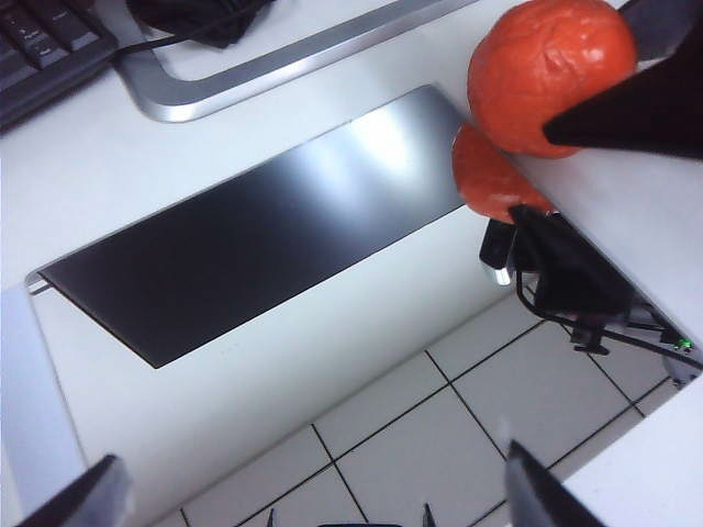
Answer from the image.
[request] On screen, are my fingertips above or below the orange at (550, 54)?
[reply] The fingertips appear below the orange at (550, 54) in the image.
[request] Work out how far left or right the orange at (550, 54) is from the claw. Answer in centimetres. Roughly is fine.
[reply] About 9 centimetres to the right.
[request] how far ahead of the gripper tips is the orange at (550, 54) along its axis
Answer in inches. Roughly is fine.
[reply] Roughly 6 inches.
